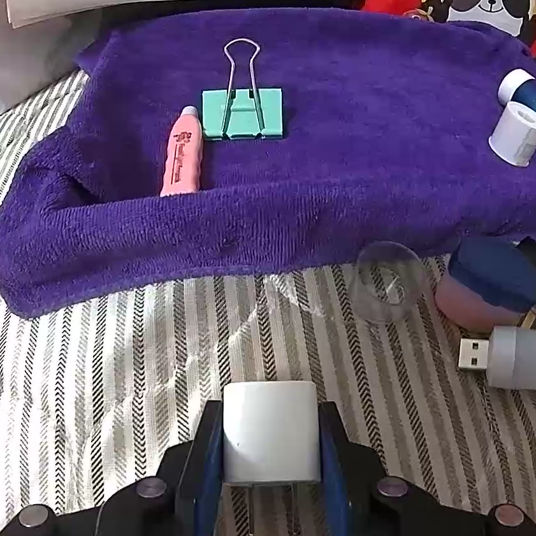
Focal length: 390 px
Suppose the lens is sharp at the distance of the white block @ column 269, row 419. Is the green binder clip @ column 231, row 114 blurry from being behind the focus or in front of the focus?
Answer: behind the focus
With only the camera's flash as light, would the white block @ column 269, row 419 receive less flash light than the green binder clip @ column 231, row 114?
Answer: no
